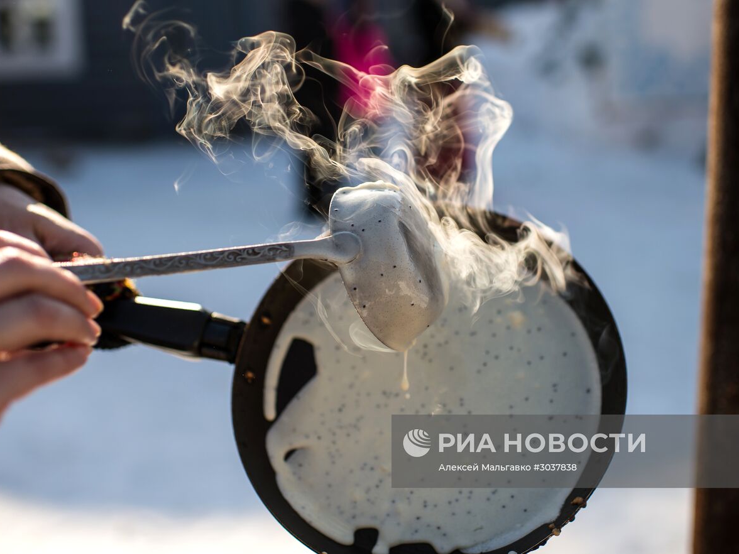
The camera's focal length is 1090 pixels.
the pan handle at [171, 326] z-depth (mm) = 625
the metal ladle distance to camera (mm) = 567
farther item, the spot at [518, 402] vs the spot at [724, 371] = spot at [724, 371]
the metal ladle at [354, 245] to the pan handle at [171, 326] straight line (mm) = 129
est. distance the spot at [518, 402] to the spot at [435, 417] (mm) = 48
measured depth of the spot at [471, 436] (mm) = 617
